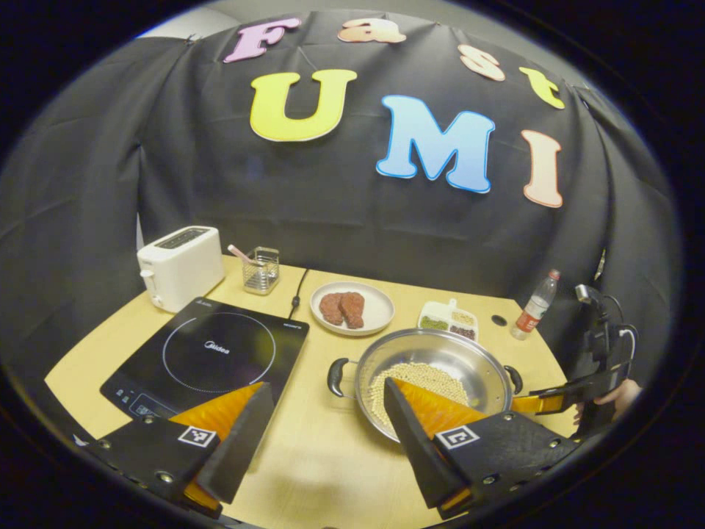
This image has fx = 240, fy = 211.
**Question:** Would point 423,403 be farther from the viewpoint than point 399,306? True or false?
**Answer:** false

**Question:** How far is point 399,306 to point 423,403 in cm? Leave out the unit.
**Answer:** 58.5

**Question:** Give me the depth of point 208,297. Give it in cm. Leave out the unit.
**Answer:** 57.5

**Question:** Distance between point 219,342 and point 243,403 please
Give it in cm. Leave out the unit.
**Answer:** 33.5

